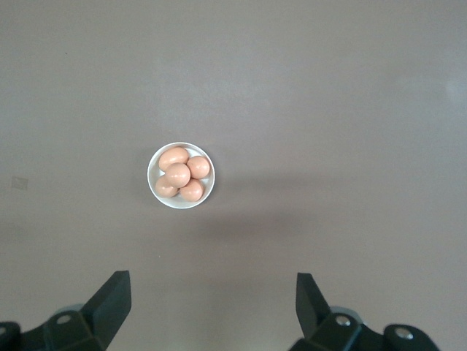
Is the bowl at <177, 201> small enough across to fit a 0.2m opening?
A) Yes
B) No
A
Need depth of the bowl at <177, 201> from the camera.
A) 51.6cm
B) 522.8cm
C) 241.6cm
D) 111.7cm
A
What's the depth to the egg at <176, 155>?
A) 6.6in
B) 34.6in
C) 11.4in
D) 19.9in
D
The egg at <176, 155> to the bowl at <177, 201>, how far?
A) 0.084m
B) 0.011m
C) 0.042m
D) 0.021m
A
